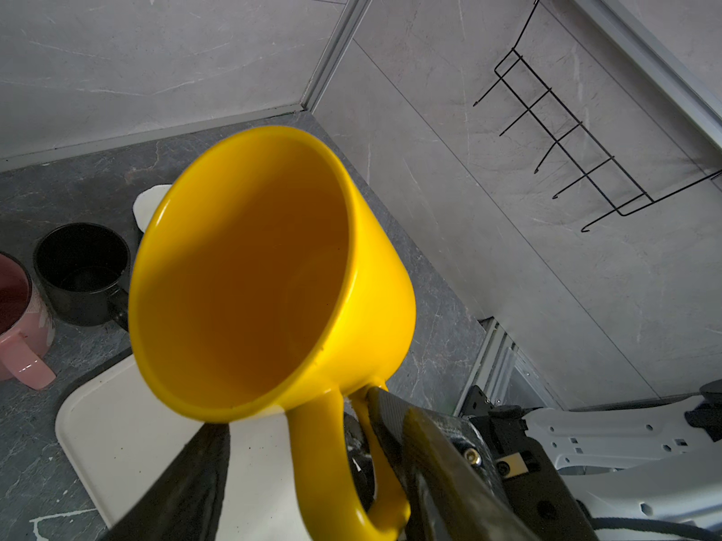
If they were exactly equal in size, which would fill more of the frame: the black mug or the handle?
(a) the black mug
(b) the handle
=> b
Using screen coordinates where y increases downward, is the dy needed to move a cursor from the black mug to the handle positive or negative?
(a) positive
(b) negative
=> a
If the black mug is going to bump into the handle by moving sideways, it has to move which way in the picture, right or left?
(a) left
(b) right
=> b
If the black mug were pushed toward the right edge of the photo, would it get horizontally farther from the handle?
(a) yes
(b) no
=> b
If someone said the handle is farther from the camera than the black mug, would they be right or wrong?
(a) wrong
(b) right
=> a
